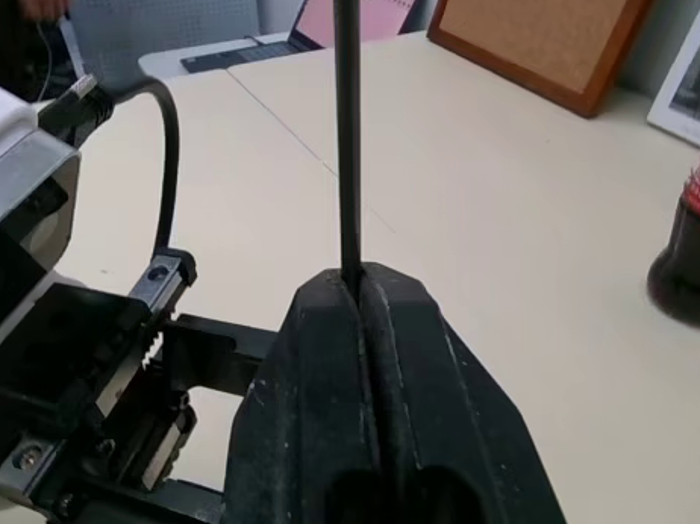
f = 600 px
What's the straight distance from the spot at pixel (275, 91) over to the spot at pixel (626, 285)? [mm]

roughly 410 mm

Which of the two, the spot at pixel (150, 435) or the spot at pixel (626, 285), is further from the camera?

the spot at pixel (626, 285)

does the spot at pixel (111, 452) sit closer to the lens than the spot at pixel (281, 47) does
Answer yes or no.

yes

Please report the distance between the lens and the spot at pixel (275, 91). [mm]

roughly 660 mm

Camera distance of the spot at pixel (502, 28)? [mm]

roughly 701 mm

